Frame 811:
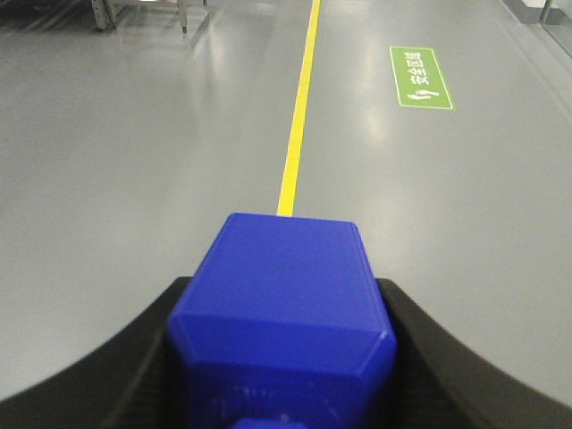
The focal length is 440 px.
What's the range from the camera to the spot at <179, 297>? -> 0.3 ft
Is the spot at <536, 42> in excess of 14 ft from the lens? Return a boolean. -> false
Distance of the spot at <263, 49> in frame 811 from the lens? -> 8.9 ft
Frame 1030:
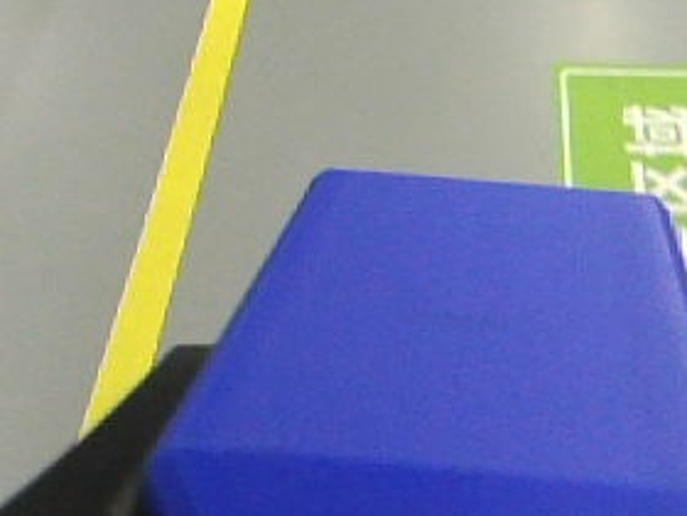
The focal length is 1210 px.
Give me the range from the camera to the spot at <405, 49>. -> 5.7 ft
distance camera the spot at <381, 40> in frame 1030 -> 5.7 ft
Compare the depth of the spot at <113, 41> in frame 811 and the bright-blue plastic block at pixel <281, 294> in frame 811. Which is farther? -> the spot at <113, 41> in frame 811
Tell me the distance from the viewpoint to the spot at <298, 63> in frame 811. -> 8.4 ft
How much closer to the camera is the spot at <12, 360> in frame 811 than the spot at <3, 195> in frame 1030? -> 1.4 ft
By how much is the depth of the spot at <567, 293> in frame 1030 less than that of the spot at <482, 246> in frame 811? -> 4.5 ft
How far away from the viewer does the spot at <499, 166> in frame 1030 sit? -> 5.1 ft
